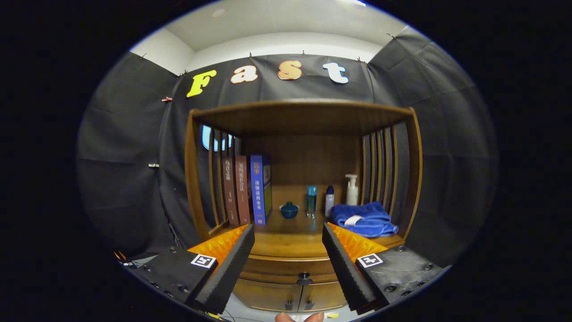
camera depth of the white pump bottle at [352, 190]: 22.0 inches
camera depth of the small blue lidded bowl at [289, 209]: 21.5 inches
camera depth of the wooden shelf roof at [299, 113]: 13.9 inches
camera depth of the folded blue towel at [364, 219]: 14.4 inches
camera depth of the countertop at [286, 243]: 13.9 inches
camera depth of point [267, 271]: 11.0 inches
